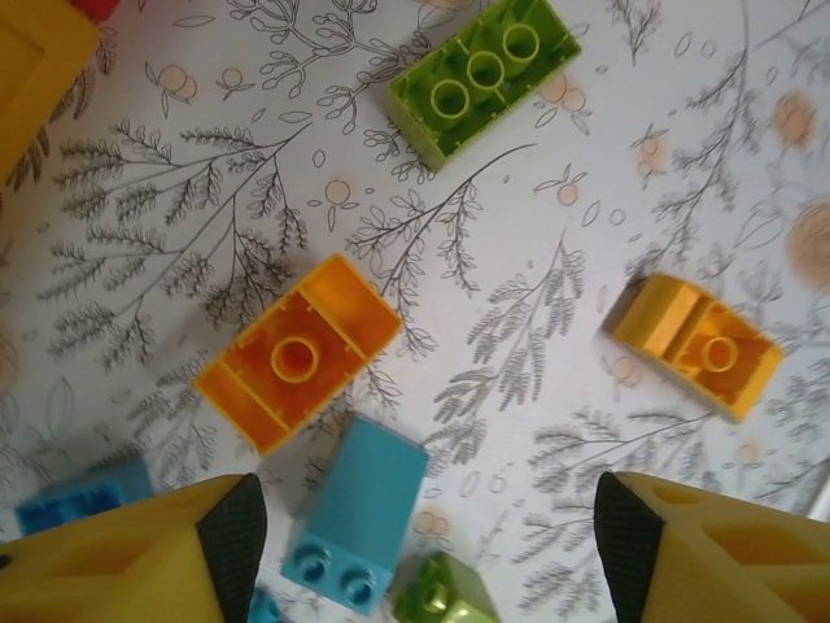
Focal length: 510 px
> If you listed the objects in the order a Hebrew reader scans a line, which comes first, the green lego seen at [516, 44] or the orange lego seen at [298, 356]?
The green lego.
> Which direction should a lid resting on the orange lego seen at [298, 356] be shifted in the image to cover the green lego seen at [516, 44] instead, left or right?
Right.
